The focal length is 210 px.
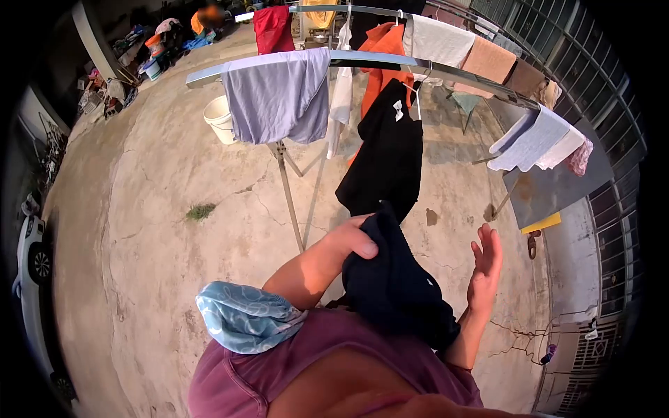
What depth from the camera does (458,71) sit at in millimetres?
2062

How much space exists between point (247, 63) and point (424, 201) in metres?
1.56

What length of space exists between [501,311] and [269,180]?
2.24 metres

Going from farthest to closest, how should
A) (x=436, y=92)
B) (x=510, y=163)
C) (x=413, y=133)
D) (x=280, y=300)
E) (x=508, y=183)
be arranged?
(x=436, y=92)
(x=508, y=183)
(x=510, y=163)
(x=413, y=133)
(x=280, y=300)

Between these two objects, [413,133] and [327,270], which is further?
[413,133]

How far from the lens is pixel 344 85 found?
2.106ft

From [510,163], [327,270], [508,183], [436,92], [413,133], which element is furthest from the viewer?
[436,92]

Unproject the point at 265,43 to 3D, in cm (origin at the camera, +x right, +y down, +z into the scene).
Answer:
(-21.7, -58.3, 55.6)

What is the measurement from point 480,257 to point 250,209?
1.44 meters

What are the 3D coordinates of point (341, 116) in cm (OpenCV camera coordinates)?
(5.7, -36.0, 76.6)

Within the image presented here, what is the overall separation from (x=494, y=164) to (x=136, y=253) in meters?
2.62

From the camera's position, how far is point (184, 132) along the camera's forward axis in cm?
176.0

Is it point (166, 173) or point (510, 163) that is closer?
point (510, 163)

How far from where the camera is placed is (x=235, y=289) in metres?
0.21

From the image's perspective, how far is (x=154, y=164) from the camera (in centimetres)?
158.8

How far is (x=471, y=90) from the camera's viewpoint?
2.700 feet

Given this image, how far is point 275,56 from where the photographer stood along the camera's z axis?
298 mm

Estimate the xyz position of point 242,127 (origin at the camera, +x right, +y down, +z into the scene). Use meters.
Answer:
(-0.211, -0.204, 0.474)

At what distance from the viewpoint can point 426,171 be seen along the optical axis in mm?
1644

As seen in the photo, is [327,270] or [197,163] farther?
[197,163]

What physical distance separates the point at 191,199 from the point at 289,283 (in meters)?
1.57

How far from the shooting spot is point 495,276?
260mm

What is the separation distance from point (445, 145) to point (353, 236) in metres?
1.97
